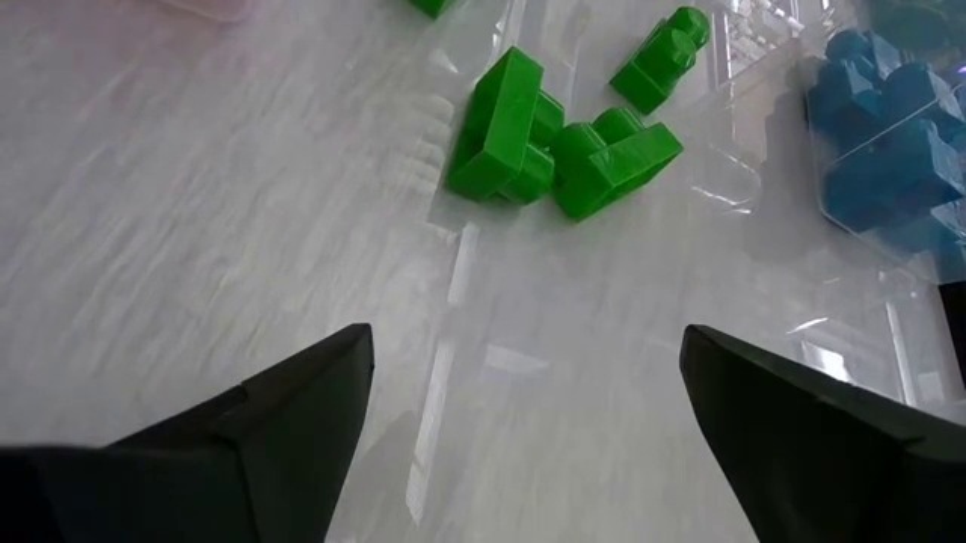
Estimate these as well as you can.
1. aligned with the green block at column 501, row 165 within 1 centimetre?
no
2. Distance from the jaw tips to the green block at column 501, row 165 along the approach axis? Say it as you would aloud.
ten centimetres
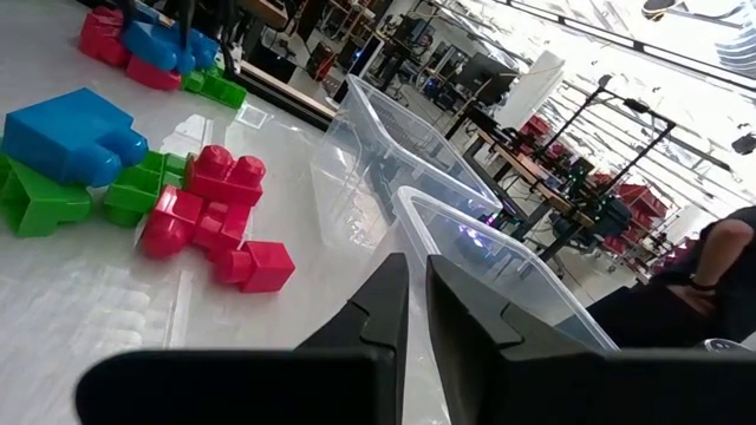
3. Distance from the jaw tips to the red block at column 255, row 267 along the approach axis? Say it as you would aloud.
eighteen centimetres
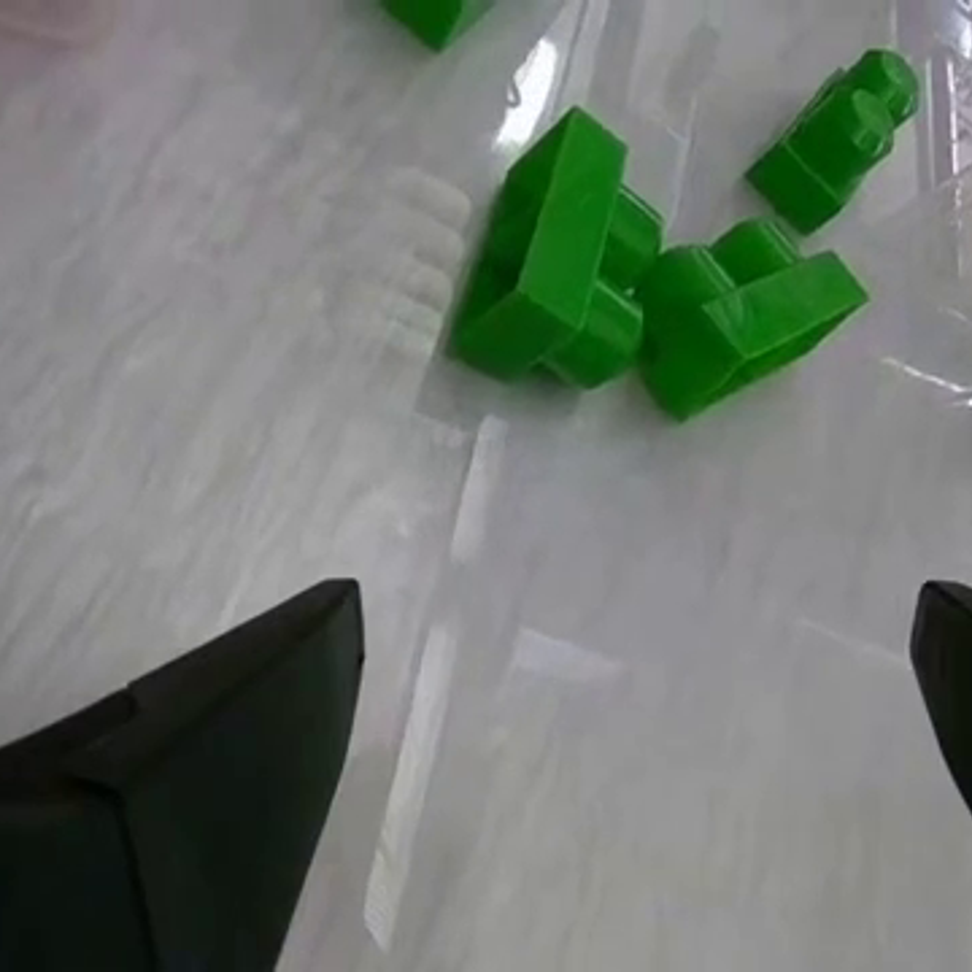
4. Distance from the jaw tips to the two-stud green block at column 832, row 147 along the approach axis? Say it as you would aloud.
twenty-one centimetres
